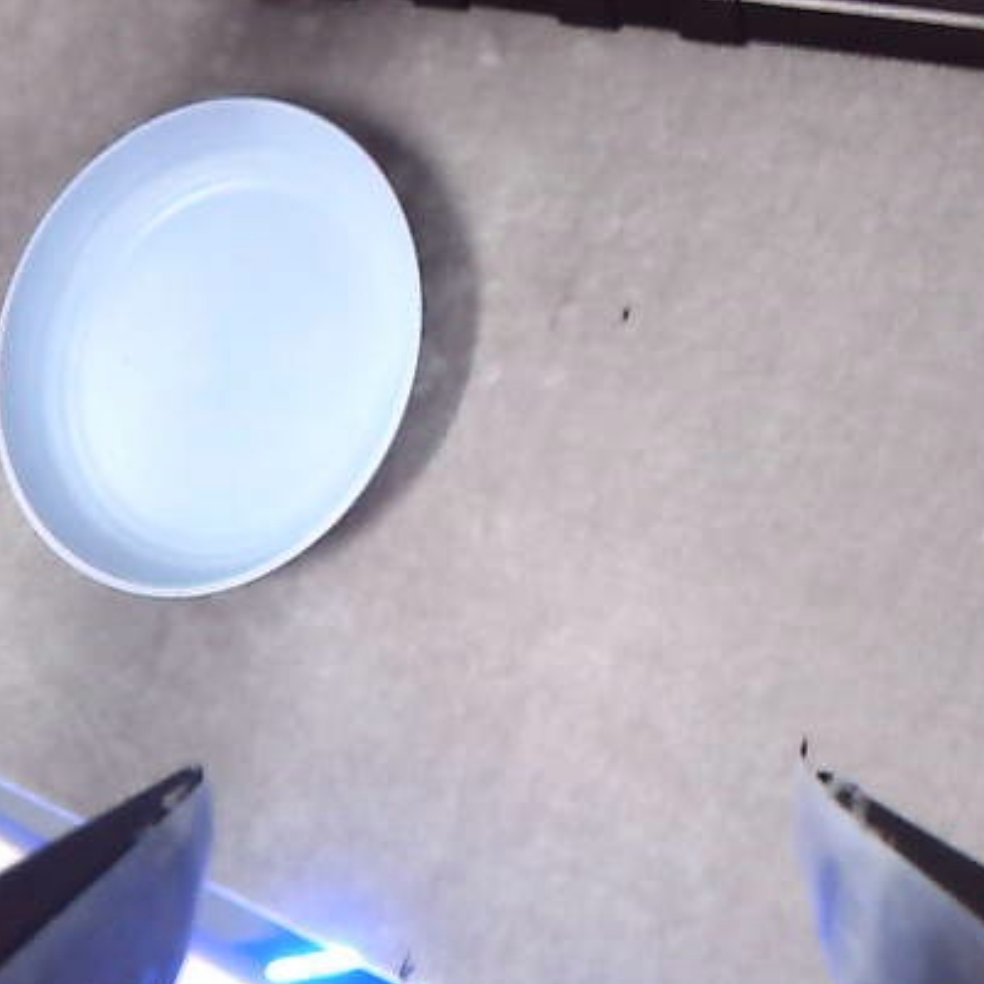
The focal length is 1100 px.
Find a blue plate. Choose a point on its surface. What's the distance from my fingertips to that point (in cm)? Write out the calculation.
Where the fingertips would meet: pixel (524, 796), depth ≈ 13.4 cm
Blue plate: pixel (207, 342), depth ≈ 45.9 cm
Ahead = object depth - fingertip depth = 45.9 - 13.4 = 32.5 cm
Right of the fingertips ≈ -13.1 cm
Down from the fingertips ≈ -12.6 cm
Distance = sqrt(ahead^2 + right^2 + down^2) = sqrt(32.5^2 + (-13.1)^2 + (-12.6)^2) = 37.2 cm
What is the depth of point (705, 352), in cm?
38.9
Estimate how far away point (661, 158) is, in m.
0.404
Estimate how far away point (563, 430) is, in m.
0.404
